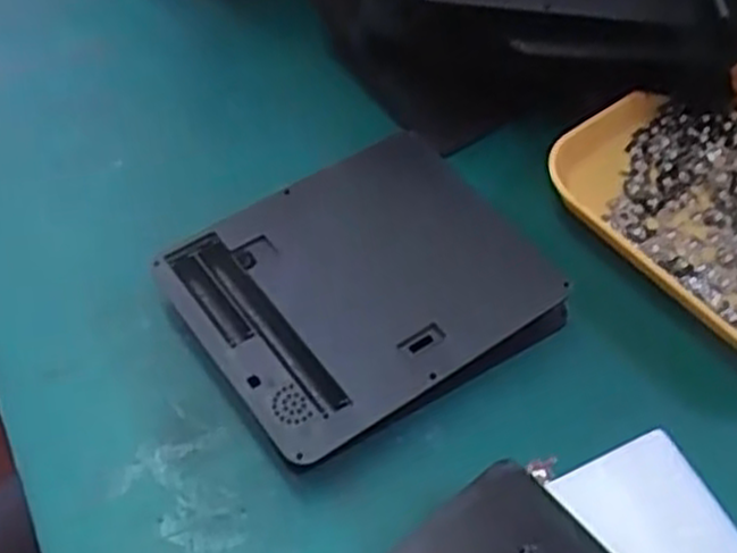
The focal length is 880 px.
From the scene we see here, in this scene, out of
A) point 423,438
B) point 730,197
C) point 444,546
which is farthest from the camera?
point 730,197

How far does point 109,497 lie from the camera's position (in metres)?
0.318

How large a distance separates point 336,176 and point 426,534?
0.159 m

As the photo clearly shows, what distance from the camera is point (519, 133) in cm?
42.9

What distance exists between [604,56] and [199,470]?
26.2 centimetres

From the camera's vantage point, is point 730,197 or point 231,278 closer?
point 231,278

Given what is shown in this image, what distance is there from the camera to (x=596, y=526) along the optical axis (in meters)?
0.308

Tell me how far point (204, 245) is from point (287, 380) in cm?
7.4

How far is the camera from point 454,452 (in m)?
0.336

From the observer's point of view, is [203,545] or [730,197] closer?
[203,545]

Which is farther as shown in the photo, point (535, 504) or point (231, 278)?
point (231, 278)

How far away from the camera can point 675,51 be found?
0.416m

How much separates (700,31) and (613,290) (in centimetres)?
13.3

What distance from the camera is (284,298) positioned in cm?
34.7

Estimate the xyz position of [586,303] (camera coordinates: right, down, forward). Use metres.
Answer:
(0.092, 0.012, 0.373)

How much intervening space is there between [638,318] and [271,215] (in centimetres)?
16.0

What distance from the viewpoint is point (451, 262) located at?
1.194ft

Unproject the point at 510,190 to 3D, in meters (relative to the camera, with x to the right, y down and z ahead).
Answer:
(0.065, -0.039, 0.403)

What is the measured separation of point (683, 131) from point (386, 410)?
21.8cm

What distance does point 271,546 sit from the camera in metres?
0.311

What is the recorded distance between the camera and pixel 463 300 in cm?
35.3

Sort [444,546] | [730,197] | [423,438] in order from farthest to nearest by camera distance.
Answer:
[730,197], [423,438], [444,546]

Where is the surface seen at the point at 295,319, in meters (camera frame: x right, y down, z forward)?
(-0.028, 0.017, 0.341)
